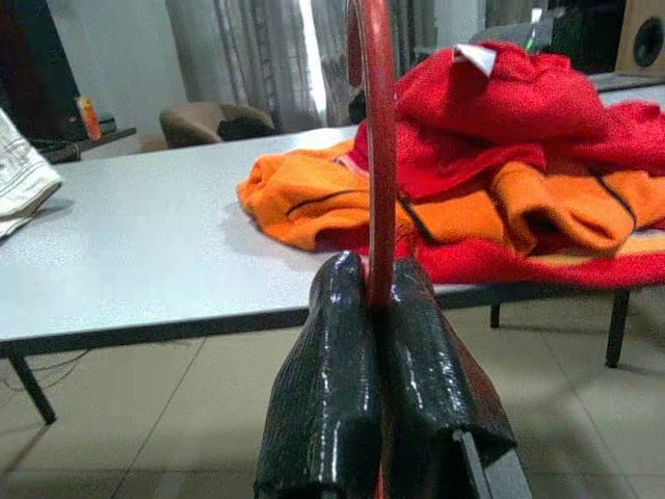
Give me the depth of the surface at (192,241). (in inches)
About 14.9 in

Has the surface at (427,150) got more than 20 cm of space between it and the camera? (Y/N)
Y

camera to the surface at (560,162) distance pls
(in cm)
About 30.9 cm

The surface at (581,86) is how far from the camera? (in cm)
About 30.4 cm

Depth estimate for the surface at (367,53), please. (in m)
About 0.063 m

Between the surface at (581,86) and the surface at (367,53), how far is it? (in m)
About 0.311 m

